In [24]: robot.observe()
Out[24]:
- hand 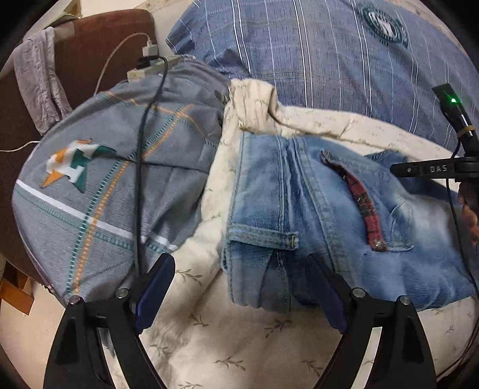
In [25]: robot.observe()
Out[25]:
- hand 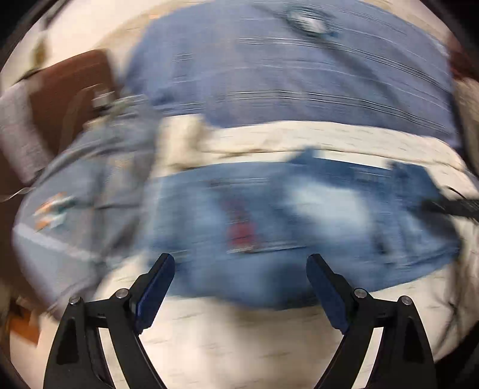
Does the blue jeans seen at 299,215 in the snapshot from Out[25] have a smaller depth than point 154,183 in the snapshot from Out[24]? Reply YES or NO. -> NO
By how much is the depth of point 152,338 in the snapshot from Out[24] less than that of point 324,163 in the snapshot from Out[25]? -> 166 millimetres
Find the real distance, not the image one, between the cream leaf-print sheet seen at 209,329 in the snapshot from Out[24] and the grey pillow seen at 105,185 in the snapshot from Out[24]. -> 166 millimetres
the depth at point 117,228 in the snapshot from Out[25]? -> 232 millimetres
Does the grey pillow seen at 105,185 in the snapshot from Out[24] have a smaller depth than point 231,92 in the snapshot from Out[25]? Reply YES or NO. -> YES
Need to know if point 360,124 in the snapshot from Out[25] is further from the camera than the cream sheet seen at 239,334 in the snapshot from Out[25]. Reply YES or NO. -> YES
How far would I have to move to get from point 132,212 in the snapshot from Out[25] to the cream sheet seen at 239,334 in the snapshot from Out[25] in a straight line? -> 238 millimetres
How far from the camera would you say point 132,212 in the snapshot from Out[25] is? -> 262 millimetres
